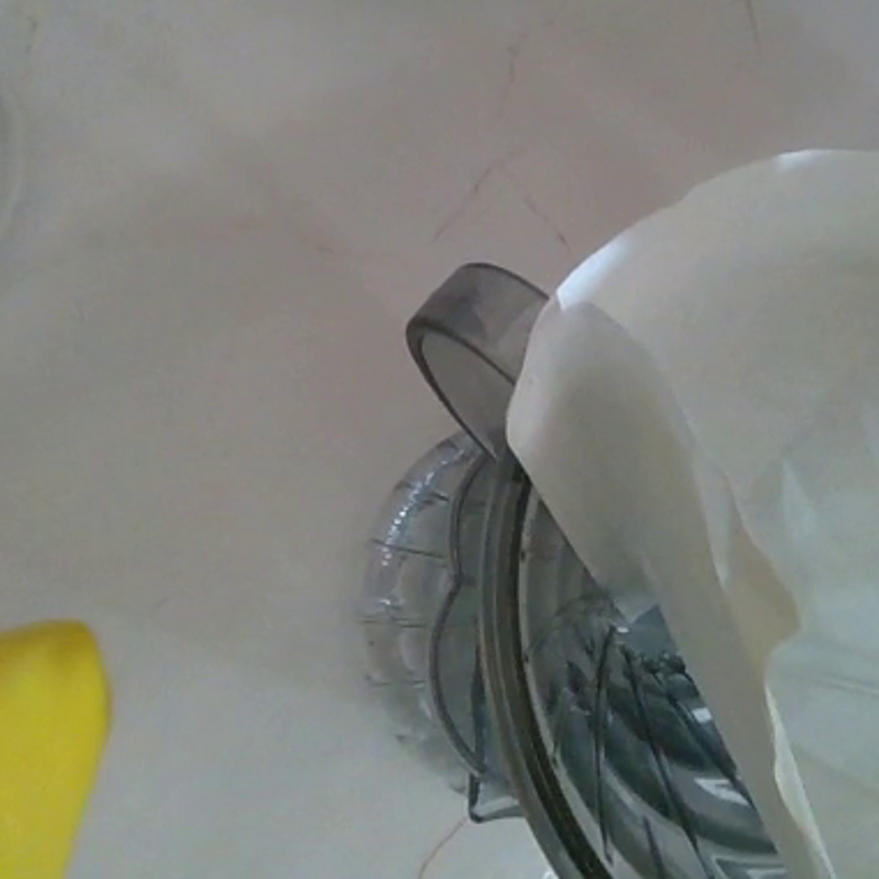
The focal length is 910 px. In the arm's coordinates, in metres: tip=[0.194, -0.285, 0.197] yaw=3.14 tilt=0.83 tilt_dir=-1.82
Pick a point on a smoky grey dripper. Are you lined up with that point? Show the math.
Smoky grey dripper: at (529, 674)
Spot straight below the gripper: (479, 663)
Offset right in the picture ≈ 0.007 m
Offset up in the picture ≈ -0.001 m
Picture right, in the arm's axes = (cos(yaw), sin(yaw)) = (cos(3.14), sin(3.14)) = (-1.000, 0.002)
Picture up, in the arm's axes = (-sin(yaw), cos(yaw)) = (-0.002, -1.000)
Move = offset right × picture right + offset up × picture up = 0.007 × (-1.000, 0.002) + (-0.001) × (-0.002, -1.000) = (-0.007, 0.001) m
Target = tip + move = (0.194, -0.285) + (-0.007, 0.001) = (0.187, -0.284) m
Distance to move = √((-0.007)² + 0.001²) = 0.007 m
Lined up (within 0.02 m)? 0.007 < 0.02, so yes
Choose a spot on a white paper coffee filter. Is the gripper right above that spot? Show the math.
White paper coffee filter: at (840, 374)
Spot straight below the gripper: (479, 663)
Offset right in the picture ≈ 0.060 m
Offset up in the picture ≈ 0.041 m
Picture right, in the arm's axes = (cos(yaw), sin(yaw)) = (cos(3.14), sin(3.14)) = (-1.000, 0.002)
Picture up, in the arm's axes = (-sin(yaw), cos(yaw)) = (-0.002, -1.000)
Move = offset right × picture right + offset up × picture up = 0.060 × (-1.000, 0.002) + 0.041 × (-0.002, -1.000) = (-0.060, -0.041) m
Target = tip + move = (0.194, -0.285) + (-0.060, -0.041) = (0.134, -0.326) m
Distance to move = √((-0.060)² + (-0.041)²) = 0.073 m
Lined up (within 0.02 m)? 0.073 ≥ 0.02, so no
